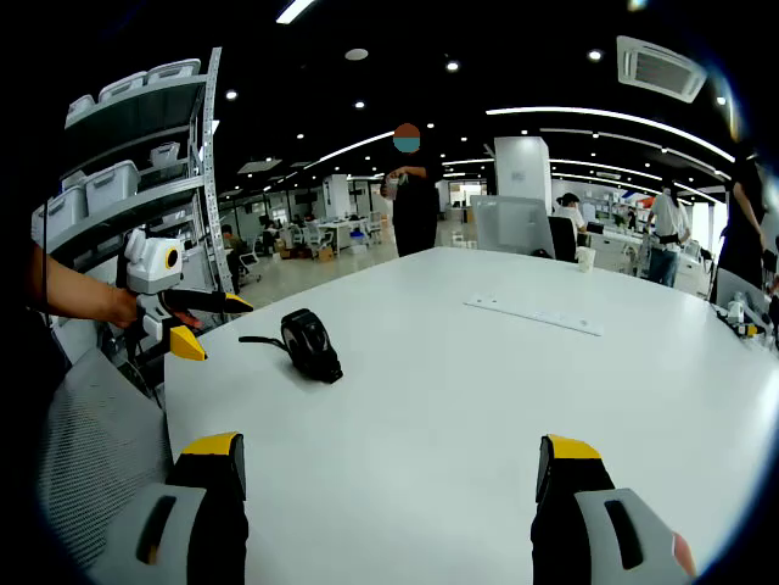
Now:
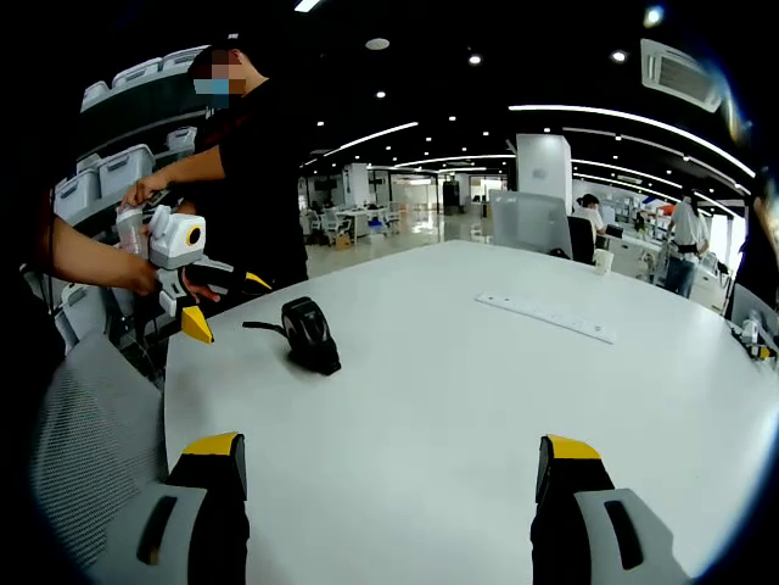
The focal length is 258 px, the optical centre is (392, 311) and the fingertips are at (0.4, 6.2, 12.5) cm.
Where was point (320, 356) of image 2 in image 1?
[322, 365]
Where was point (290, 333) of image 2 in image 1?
[290, 344]
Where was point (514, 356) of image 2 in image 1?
[507, 354]
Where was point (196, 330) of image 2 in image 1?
[187, 349]
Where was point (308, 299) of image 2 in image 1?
[307, 310]
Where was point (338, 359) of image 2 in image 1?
[340, 368]
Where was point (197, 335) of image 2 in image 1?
[188, 354]
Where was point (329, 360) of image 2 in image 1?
[330, 368]
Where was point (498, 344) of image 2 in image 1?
[491, 343]
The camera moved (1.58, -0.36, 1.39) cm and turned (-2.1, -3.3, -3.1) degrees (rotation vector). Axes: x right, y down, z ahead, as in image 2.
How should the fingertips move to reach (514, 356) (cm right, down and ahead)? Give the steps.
Same point in image 1: (507, 354)
Lens distortion: small
With the camera's turn undone = (507, 354) rotated by (2.1, 3.3, 3.1) degrees = (522, 352)
Disparity in x = 522 - 514 = 8 px, too small to triangulate
Depth by eye ≈ 31.7 cm
Right of the camera ≈ 16.5 cm
Down from the camera ≈ 6.0 cm
From the fingertips = (right, down, depth) - fingertips = (16.5, 6.0, 31.7) - (0.4, 6.2, 12.5) = (16.1, -0.2, 19.2) cm
Between the fingers? no
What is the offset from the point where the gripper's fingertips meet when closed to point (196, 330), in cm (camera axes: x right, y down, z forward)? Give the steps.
Same point in image 1: (187, 349)
Lens distortion: too large to triangulate
Depth by eye ≈ 21.8 cm
Right of the camera ≈ -20.9 cm
Down from the camera ≈ 2.0 cm
From the fingertips = (right, down, depth) - fingertips = (-20.9, 2.0, 21.8) - (0.4, 6.2, 12.5) = (-21.3, -4.2, 9.3) cm
Between the fingers? no
